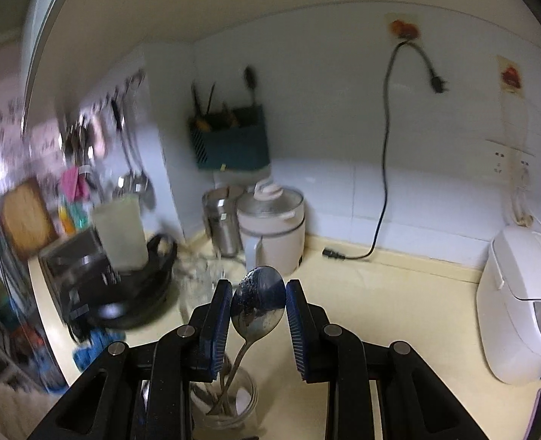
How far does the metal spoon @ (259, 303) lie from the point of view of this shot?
11 centimetres
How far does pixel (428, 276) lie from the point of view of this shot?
51 centimetres
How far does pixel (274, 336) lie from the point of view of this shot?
42 centimetres
